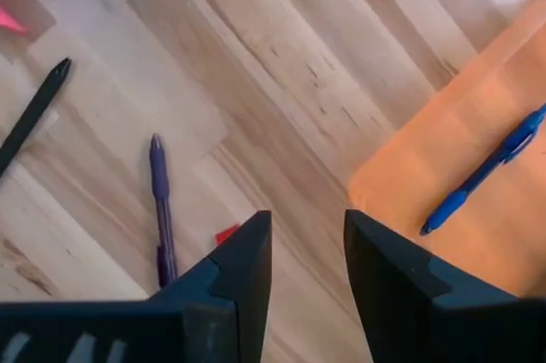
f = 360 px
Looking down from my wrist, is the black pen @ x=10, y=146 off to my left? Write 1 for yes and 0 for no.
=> 1
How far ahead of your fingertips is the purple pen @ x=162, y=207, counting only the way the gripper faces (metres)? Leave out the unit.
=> 0.14
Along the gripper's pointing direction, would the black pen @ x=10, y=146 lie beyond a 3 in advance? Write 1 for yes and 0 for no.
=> 1
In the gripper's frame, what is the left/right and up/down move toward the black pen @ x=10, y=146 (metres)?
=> left: 0.20, down: 0.02
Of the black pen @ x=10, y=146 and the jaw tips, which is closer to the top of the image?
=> the black pen @ x=10, y=146
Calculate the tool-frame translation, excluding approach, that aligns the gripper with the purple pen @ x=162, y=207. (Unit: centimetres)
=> left: 10, down: 7
